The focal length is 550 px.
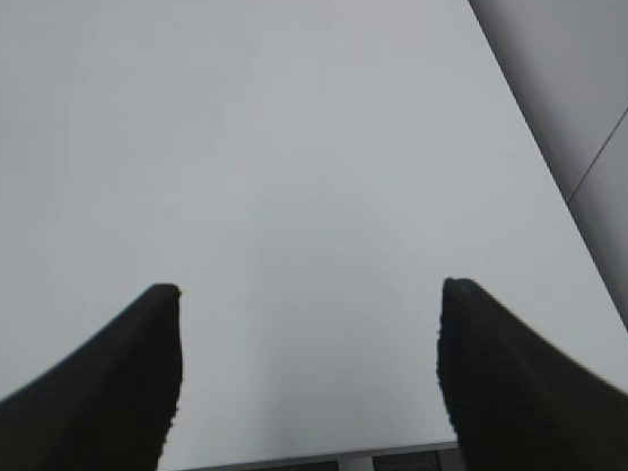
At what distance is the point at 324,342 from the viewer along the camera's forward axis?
37.7 cm

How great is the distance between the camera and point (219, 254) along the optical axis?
41.3 centimetres

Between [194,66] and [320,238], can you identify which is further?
[194,66]

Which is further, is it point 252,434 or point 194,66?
point 194,66

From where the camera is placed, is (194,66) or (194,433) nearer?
(194,433)

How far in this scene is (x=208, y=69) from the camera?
53.3 cm

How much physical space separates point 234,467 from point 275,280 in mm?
124

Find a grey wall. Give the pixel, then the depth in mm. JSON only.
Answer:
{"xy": [600, 71], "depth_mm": 425}

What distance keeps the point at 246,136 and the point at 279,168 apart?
4.8 cm

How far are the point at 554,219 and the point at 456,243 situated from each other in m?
0.086

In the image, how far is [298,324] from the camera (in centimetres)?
38.4

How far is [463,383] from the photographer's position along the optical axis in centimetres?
10.7

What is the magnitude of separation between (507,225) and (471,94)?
0.510ft

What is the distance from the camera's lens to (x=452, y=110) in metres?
0.515

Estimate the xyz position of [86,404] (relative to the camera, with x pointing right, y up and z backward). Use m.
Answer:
(-0.030, -0.022, -0.076)

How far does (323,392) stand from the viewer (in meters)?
0.358

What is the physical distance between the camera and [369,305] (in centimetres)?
39.4

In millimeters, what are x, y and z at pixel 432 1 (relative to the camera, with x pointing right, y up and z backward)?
(134, 265, -618)
